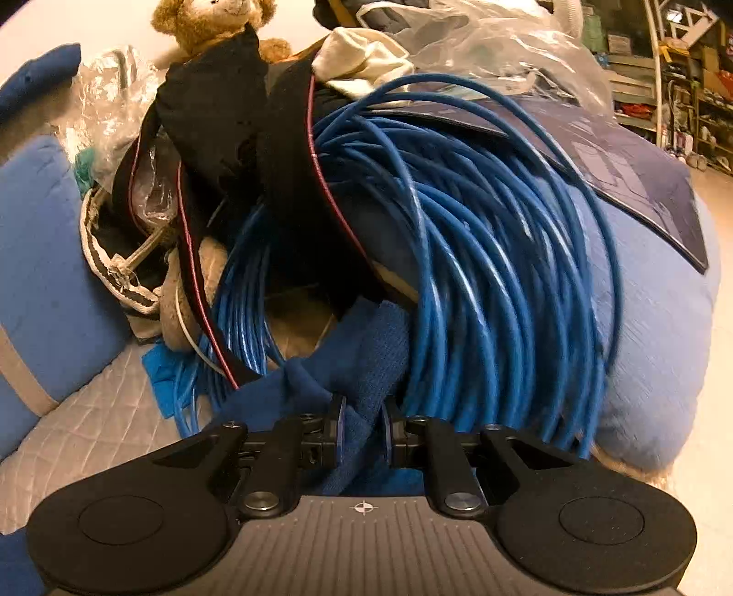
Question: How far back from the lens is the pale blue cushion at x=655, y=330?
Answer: From the viewpoint of this photo, the pale blue cushion at x=655, y=330 is 130 mm away.

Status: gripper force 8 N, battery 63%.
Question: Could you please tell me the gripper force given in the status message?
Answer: The gripper force is given as 8 N.

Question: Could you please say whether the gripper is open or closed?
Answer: Nearly closed, with fabric between the fingers.

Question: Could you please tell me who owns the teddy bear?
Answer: I'm sorry, but I can't tell from the photo who owns the teddy bear.

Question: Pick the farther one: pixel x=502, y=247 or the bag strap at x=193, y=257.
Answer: Comparing the bag strap at x=193, y=257 and pixel x=502, y=247, the more distant object is the bag strap at x=193, y=257.

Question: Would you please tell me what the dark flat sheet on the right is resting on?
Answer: The dark flat sheet is resting on the pale blue padded armrest.

